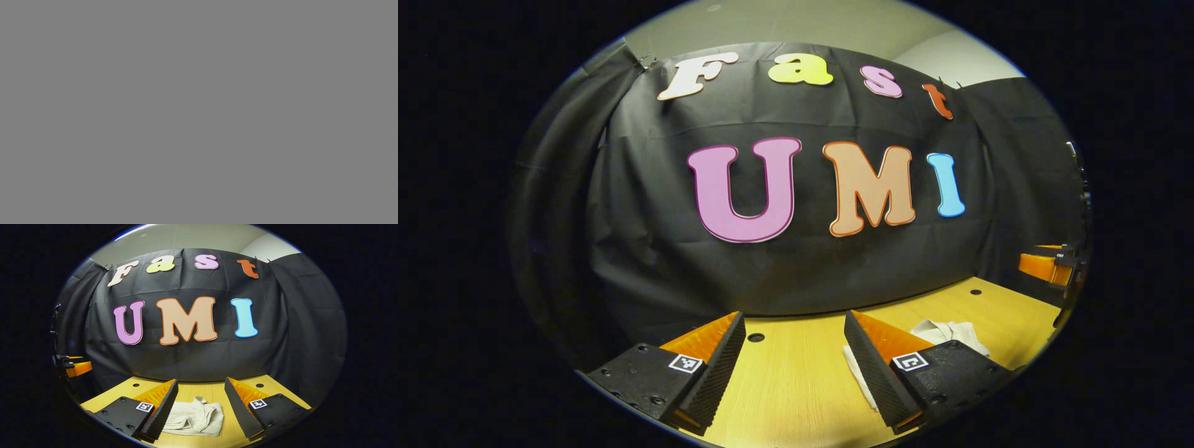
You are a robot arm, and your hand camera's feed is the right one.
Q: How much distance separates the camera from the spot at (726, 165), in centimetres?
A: 47.9
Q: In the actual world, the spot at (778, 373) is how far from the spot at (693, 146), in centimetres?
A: 69.4
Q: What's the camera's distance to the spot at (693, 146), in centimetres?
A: 46.6
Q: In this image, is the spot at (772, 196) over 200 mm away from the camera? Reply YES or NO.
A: YES.
